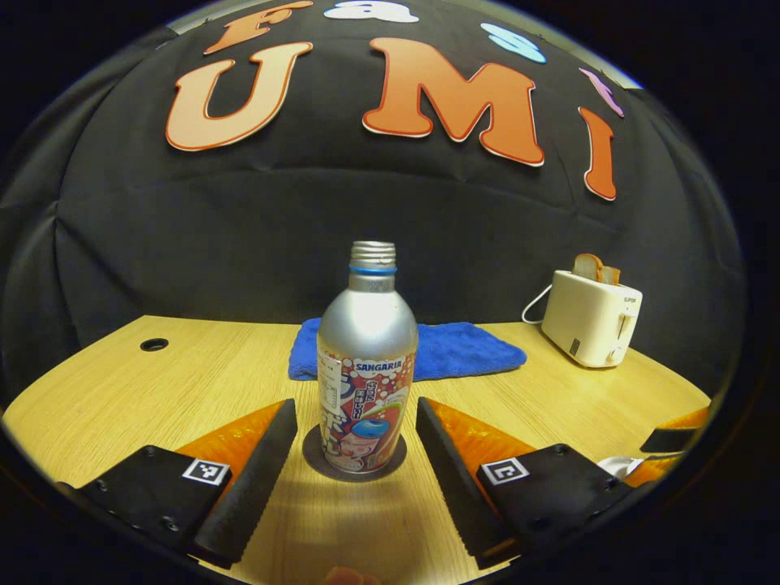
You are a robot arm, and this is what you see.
**Along the camera's depth axis, is the round dark coaster at (313, 441) farther or closer than the bottle?**
farther

**Would the robot find the bottle too wide for its fingers, which open to 9.5 cm? (Y/N)**
N

**Which way does the bottle have to go in the picture to reach the round dark coaster at (313, 441)? Up or down?**
down

